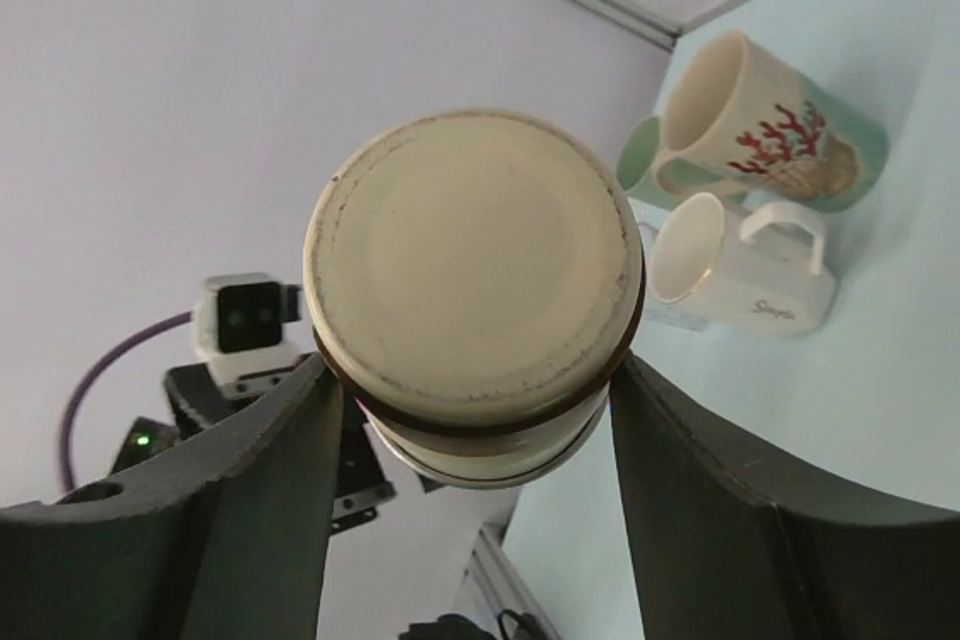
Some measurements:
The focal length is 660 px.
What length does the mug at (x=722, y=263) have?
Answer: I'd say 4.9 in.
